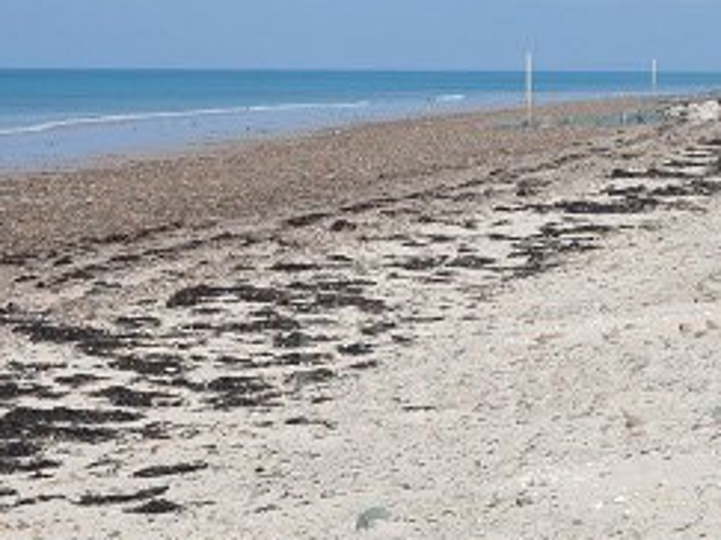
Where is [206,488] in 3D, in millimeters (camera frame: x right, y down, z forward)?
(-713, 1019, 7514)

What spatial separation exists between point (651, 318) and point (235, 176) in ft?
56.4

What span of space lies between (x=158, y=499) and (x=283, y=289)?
242 inches

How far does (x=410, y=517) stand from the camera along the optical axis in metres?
6.64

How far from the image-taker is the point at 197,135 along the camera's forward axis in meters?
44.5

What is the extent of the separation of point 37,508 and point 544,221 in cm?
1136

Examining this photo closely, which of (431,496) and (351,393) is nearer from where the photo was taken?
(431,496)

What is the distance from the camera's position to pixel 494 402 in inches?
342

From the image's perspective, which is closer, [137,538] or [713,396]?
[137,538]

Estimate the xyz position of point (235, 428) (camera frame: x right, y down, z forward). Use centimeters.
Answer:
(-67, 86, 871)

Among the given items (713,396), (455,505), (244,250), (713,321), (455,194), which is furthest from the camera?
(455,194)

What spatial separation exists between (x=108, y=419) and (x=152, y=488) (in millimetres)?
1519

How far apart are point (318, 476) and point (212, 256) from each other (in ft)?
27.5

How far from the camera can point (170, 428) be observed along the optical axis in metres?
8.76

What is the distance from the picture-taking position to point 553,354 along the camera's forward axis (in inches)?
388

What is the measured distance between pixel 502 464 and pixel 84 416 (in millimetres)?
2823

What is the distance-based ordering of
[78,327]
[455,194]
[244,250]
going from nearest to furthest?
[78,327] → [244,250] → [455,194]

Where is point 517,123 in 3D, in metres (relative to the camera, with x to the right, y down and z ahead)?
(4.71, -4.40, 47.50)

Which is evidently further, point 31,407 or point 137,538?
point 31,407

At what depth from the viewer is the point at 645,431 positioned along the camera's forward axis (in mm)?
7549

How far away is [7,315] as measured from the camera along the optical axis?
41.2ft

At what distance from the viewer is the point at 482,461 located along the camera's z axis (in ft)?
24.4

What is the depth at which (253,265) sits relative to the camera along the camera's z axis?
1498 centimetres
